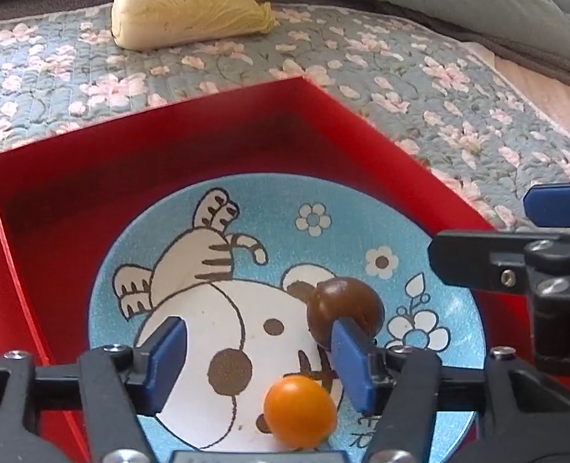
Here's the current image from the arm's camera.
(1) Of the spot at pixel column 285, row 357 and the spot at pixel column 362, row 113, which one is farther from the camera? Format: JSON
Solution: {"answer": "spot at pixel column 362, row 113"}
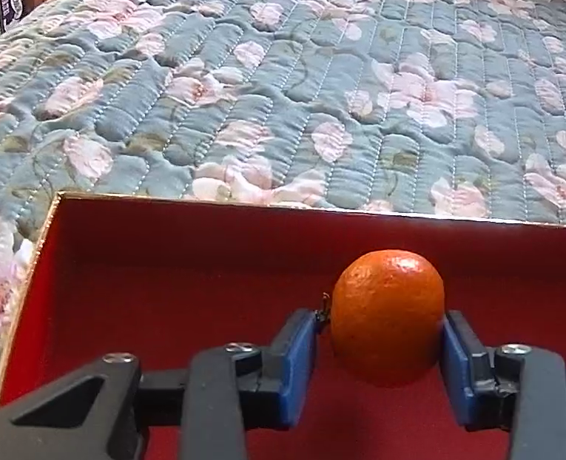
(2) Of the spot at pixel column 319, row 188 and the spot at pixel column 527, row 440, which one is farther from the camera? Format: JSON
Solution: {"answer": "spot at pixel column 319, row 188"}
